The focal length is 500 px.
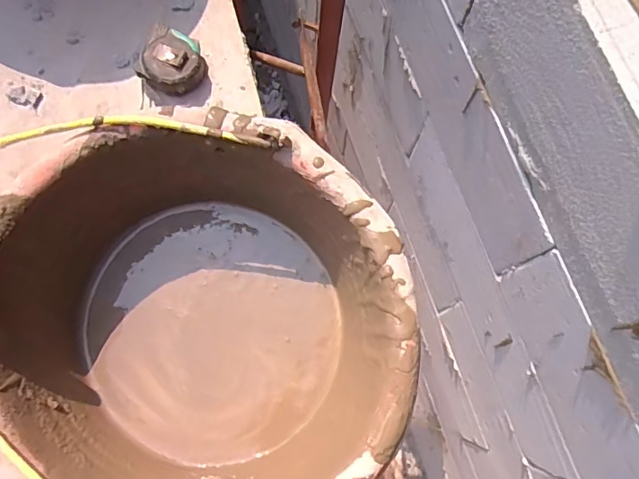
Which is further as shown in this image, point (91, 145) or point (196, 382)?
point (196, 382)

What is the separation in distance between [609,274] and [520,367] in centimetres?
31.2

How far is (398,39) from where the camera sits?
83.3cm

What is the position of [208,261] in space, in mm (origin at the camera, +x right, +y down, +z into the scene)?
(-92, 18, 418)

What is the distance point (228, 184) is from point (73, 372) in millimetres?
184

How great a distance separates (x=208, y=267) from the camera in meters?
0.418

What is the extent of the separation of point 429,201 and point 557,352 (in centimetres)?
37.7

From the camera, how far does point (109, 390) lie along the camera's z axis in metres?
0.392

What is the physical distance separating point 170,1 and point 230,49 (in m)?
0.088

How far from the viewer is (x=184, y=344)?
15.75 inches

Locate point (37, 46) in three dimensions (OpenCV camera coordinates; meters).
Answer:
(-0.301, -0.206, 0.538)

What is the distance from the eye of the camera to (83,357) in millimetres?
390

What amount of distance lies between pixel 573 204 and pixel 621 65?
0.148m

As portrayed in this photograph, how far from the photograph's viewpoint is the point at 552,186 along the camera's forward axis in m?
0.536

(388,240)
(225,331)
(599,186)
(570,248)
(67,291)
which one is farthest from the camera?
(570,248)

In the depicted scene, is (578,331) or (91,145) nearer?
(91,145)

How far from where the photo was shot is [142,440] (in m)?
0.383

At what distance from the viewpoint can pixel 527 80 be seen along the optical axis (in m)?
0.524

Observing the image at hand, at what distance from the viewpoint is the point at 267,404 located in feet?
1.292

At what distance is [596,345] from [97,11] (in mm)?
652

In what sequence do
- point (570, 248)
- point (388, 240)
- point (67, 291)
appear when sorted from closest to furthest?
1. point (388, 240)
2. point (67, 291)
3. point (570, 248)

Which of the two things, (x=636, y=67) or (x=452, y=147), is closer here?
(x=636, y=67)

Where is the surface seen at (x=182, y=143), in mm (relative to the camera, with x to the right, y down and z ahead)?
(-96, -67, 352)
